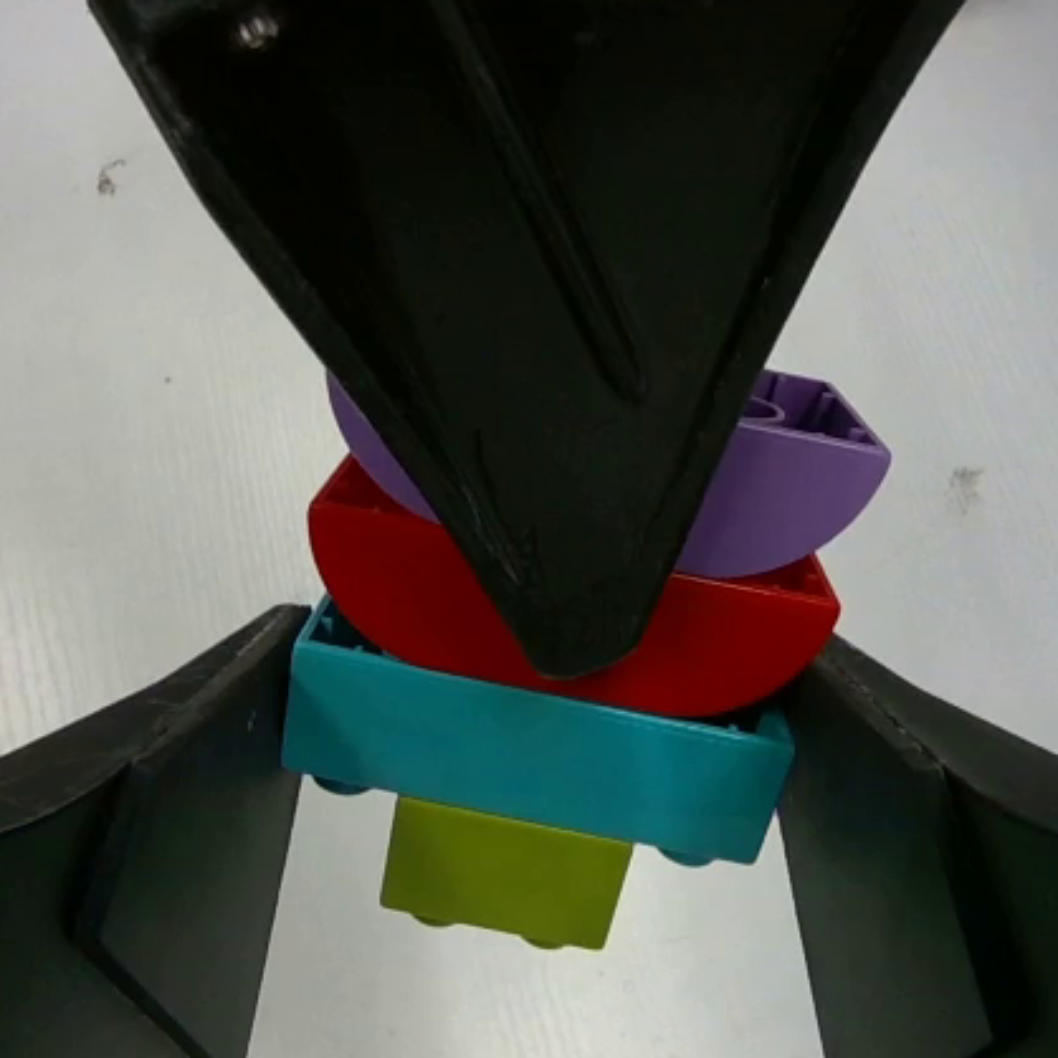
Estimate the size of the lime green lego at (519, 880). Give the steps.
Actual size ≈ 3.0 cm
Edge pixels: (387, 853), (615, 900)
Size in the image = √((615 - 387)² + (900 - 853)²) = 233 px
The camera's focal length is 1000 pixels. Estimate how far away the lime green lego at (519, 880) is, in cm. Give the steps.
Distance from the camera = focal length · actual size / size in the image = 1000 · 3.0 / 233 = 12.9 cm
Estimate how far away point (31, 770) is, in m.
0.086
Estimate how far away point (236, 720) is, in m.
0.112
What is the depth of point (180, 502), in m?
0.353
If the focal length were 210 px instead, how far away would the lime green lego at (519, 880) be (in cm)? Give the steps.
Distance from the camera = focal length · actual size / size in the image = 210 · 3.0 / 233 = 2.7 cm
